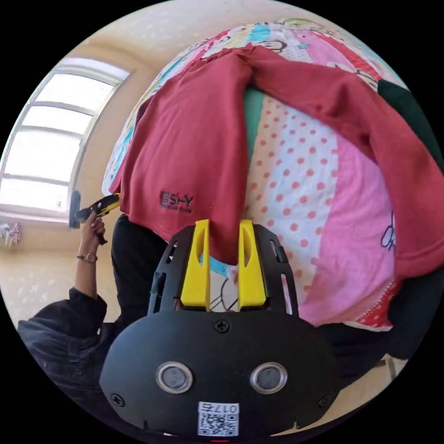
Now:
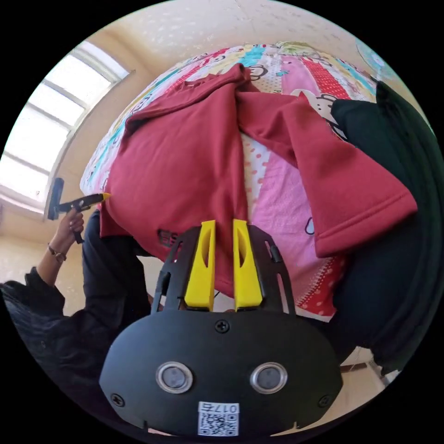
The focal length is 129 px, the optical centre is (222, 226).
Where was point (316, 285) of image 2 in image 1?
[379, 301]
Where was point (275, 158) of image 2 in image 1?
[344, 144]
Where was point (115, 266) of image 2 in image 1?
[148, 272]
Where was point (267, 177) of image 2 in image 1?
[341, 170]
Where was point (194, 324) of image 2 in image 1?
on the gripper
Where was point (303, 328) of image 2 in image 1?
on the gripper
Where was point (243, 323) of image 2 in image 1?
on the gripper
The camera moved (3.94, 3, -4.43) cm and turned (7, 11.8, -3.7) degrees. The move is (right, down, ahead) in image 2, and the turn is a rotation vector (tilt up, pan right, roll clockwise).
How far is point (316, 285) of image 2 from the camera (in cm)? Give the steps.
Same point in image 1: (379, 301)
Lens distortion: too large to triangulate
Depth ≈ 12.4 cm
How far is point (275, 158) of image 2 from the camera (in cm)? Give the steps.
Same point in image 1: (344, 144)
Lens distortion: too large to triangulate
Depth ≈ 16.2 cm
